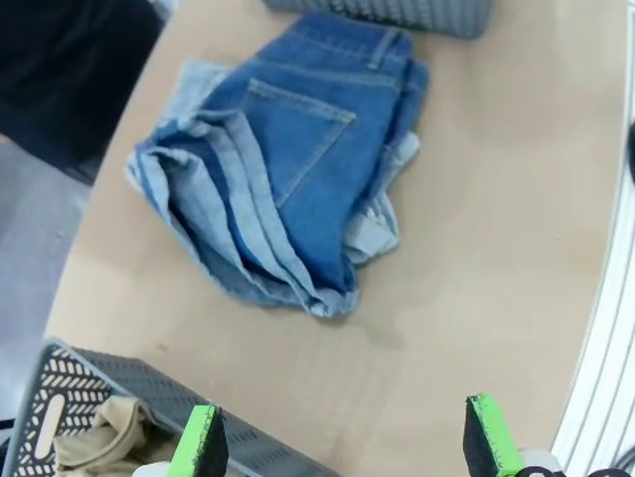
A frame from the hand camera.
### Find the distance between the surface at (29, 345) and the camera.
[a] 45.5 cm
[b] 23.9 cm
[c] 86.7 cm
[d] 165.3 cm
[d] 165.3 cm

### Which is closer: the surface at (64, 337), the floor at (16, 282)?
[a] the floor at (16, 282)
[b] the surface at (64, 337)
[b] the surface at (64, 337)

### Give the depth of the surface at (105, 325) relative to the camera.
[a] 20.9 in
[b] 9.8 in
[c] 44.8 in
[a] 20.9 in

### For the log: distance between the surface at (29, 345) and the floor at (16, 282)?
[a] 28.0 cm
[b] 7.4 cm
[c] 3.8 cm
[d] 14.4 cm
[a] 28.0 cm

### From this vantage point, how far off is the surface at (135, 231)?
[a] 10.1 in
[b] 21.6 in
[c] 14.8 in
[b] 21.6 in

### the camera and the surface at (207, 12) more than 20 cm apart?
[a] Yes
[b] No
[a] Yes

